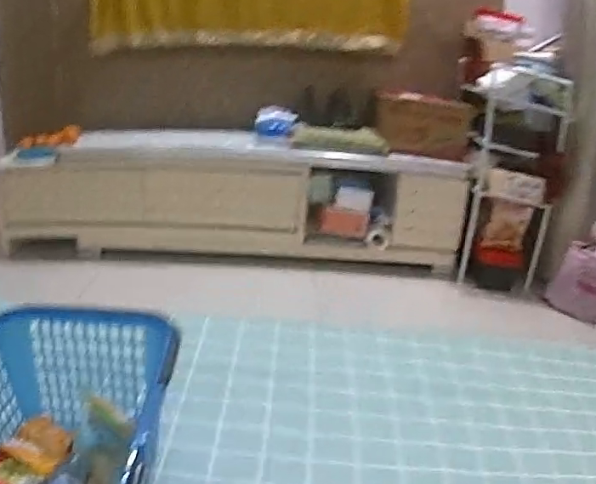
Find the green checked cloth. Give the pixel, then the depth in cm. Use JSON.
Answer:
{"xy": [350, 452], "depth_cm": 46.7}

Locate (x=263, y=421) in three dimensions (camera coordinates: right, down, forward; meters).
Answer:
(-0.032, 0.177, 0.494)

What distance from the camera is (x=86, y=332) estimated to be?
421 mm

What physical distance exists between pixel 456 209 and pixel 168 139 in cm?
104.1

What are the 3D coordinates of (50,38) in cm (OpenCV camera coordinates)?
(-91.6, -85.8, 179.9)

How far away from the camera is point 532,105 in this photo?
64.51 inches

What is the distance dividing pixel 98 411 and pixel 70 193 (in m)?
1.516

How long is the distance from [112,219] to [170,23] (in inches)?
29.96

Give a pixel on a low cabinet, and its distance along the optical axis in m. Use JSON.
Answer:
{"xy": [231, 197], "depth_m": 1.751}

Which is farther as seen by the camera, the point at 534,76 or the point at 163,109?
the point at 163,109

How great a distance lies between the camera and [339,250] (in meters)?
1.849

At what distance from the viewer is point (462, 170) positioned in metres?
1.769

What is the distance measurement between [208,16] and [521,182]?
1227 mm

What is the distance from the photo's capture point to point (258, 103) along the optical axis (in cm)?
197.0

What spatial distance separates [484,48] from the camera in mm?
1733

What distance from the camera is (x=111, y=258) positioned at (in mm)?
1793

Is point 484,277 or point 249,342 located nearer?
point 249,342

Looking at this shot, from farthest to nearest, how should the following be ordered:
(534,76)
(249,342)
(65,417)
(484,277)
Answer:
(484,277)
(534,76)
(249,342)
(65,417)

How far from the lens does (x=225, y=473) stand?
1.391 feet
